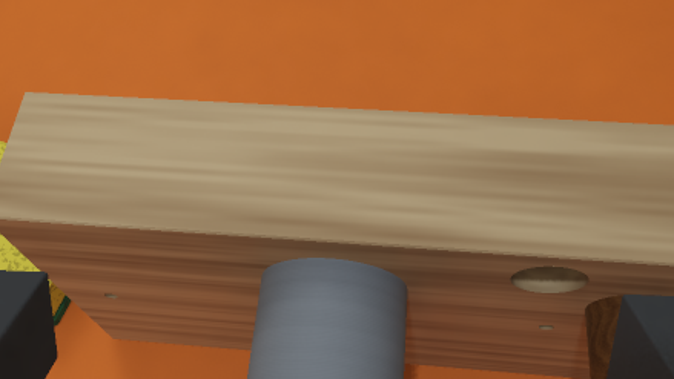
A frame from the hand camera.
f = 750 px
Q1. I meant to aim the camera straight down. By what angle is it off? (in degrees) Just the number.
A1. 27

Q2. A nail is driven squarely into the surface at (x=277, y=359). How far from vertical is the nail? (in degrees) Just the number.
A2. 33

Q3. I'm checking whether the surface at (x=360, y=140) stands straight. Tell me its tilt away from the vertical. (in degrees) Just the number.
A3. 90

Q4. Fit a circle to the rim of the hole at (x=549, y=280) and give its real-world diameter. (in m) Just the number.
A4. 0.019

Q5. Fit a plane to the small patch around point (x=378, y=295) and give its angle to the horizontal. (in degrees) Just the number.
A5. 39

